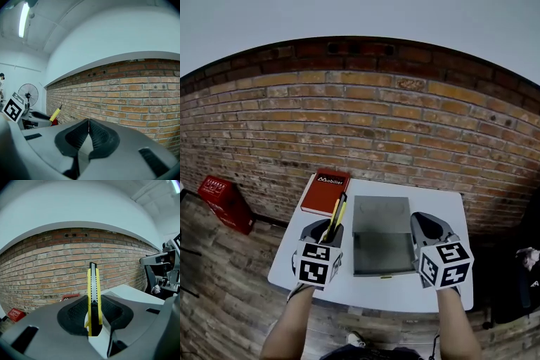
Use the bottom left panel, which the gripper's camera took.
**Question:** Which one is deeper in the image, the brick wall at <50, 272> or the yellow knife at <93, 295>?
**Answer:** The brick wall.

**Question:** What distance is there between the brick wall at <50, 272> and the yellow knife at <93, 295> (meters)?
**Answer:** 0.500m.

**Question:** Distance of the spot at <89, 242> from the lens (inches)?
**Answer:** 19.4in.

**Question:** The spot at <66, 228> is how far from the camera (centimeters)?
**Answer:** 42.6cm.

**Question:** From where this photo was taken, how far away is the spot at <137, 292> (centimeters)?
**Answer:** 38.7cm.

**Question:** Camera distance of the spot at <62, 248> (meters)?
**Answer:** 0.444m.

